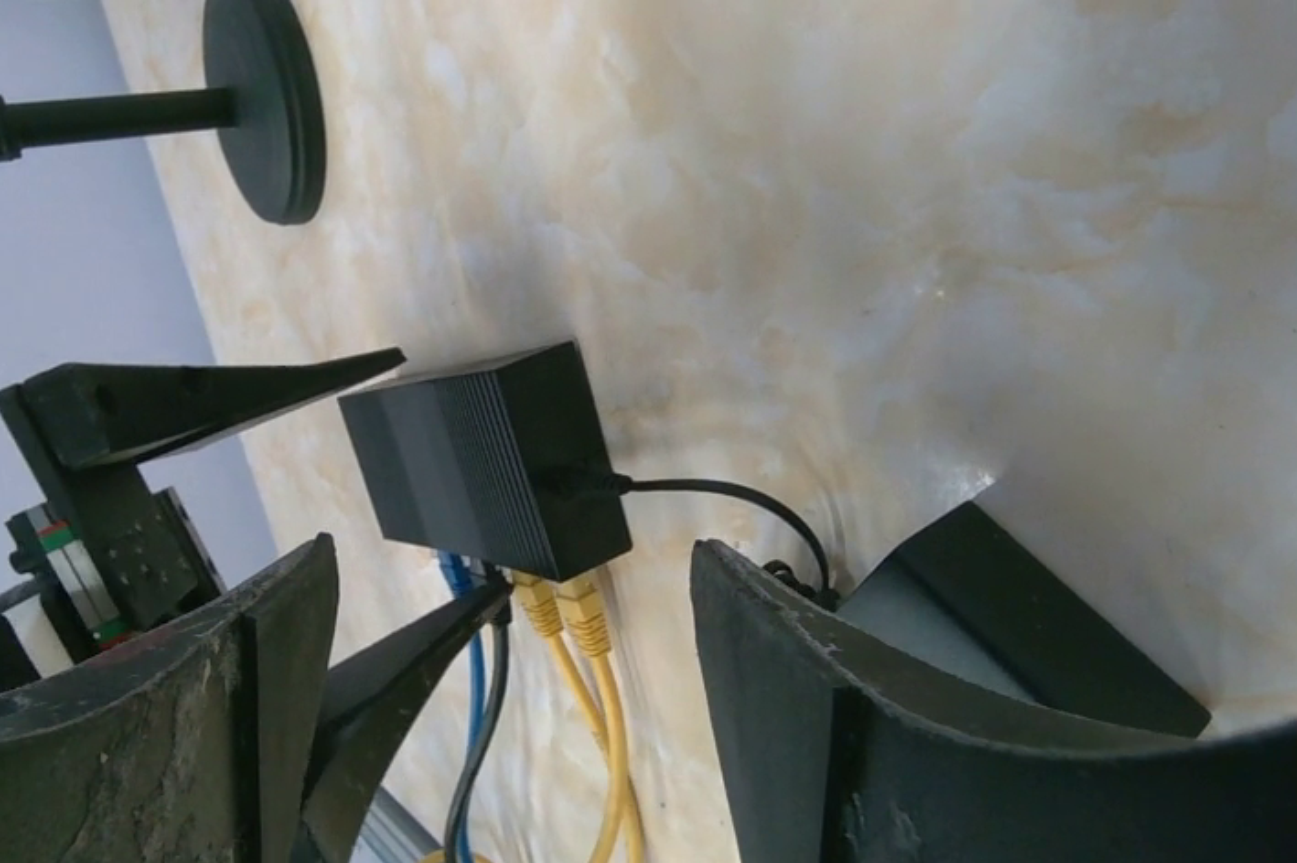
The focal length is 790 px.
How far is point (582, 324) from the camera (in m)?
0.23
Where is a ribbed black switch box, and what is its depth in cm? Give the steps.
Location: (467, 434)
Opposite edges: (458, 369), (510, 567)
Size in pixels = sqrt((510 - 458)**2 + (567 - 369)**2) = 205 px
True size ~ 6.5 cm
Depth = focal length * true size / size in pixels = 790 * 6.5 / 205 = 25.0 cm
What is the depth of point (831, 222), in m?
0.15
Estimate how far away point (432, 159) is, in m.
0.27
